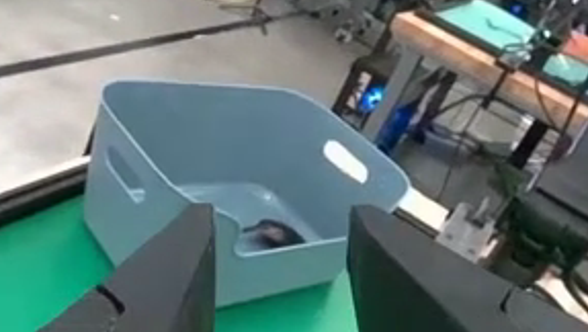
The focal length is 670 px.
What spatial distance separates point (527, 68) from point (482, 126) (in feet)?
4.892

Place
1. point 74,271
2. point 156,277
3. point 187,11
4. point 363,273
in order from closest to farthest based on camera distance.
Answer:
1. point 156,277
2. point 363,273
3. point 74,271
4. point 187,11

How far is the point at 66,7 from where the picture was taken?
3116 mm

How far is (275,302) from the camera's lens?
23.15 inches

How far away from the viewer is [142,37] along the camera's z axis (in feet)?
10.432

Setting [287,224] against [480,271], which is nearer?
[480,271]

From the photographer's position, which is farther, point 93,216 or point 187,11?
point 187,11

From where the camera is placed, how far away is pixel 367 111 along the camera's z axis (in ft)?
8.575

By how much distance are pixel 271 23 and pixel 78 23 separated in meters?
1.525

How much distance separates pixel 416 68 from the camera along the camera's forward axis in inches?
80.65

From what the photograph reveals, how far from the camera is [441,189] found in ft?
8.601

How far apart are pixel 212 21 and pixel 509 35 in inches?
75.59

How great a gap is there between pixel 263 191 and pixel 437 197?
1896mm

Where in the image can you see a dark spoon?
[275,232]

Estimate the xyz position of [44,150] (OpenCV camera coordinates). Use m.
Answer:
(-0.800, -0.048, 2.048)

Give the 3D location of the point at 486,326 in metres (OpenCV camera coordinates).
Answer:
(0.019, 0.016, 0.070)

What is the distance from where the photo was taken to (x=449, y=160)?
2920 mm

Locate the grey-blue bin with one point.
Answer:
[177, 162]

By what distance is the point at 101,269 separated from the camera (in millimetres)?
522
